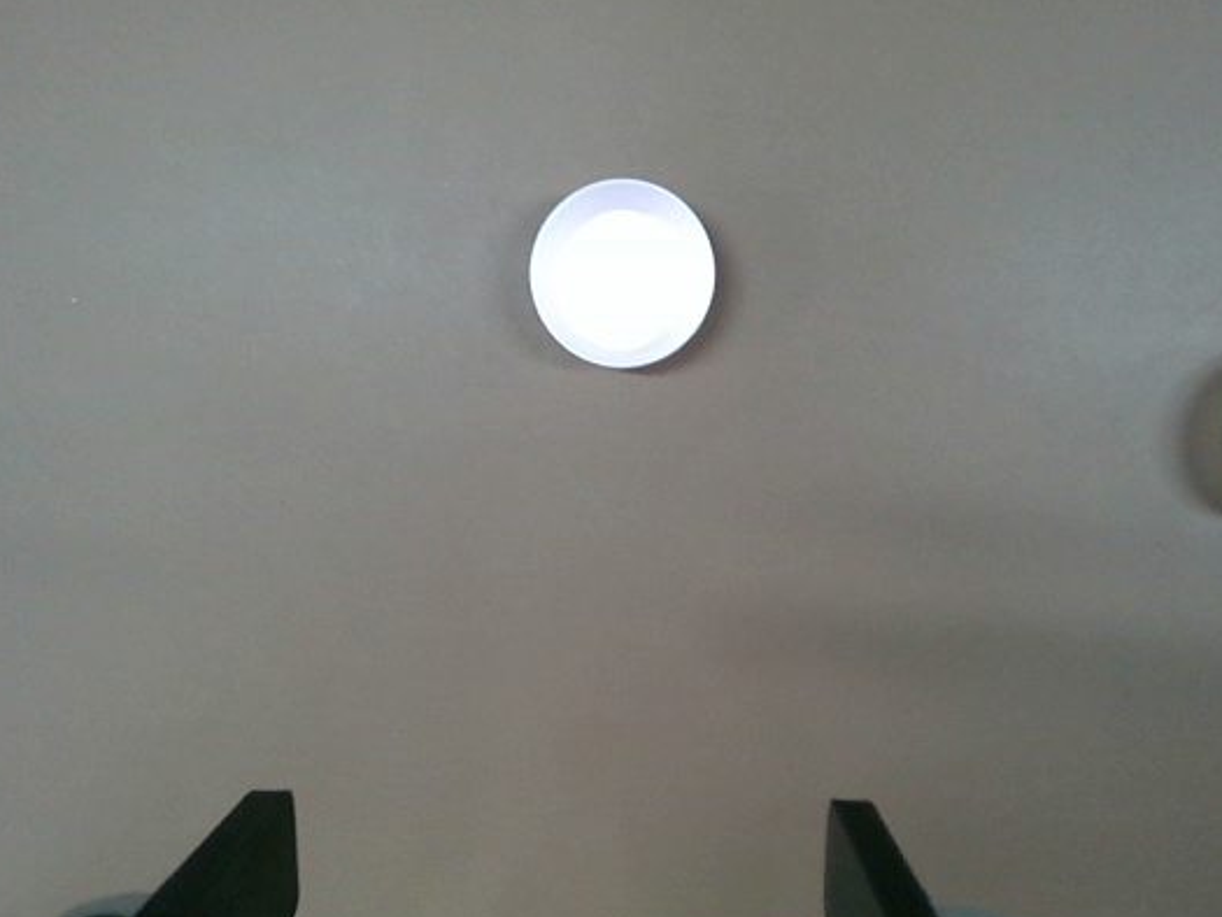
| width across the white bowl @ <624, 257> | 5 inches |
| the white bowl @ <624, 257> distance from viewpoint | 25 inches |
